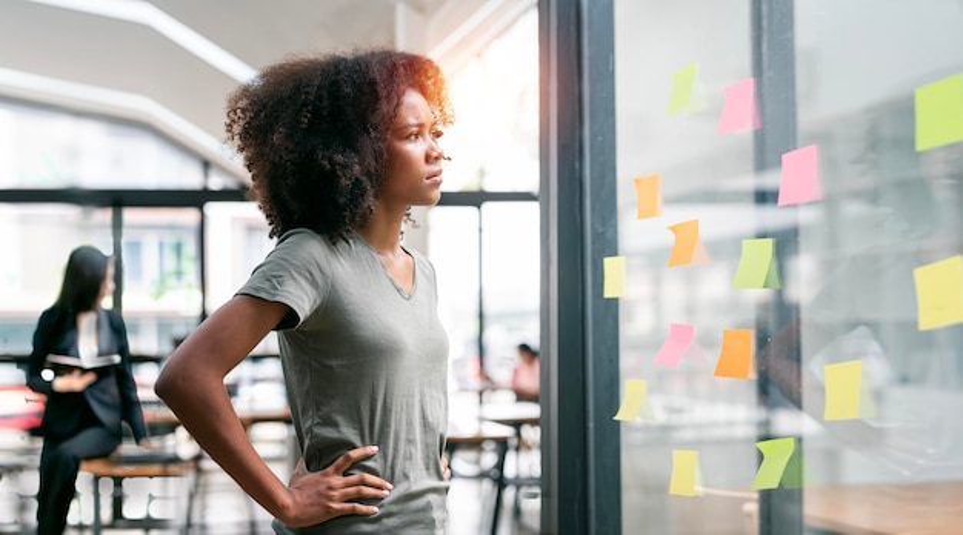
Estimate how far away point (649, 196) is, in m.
2.191
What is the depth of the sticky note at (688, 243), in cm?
199.7
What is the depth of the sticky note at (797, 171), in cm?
157.4
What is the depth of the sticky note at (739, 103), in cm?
178.2
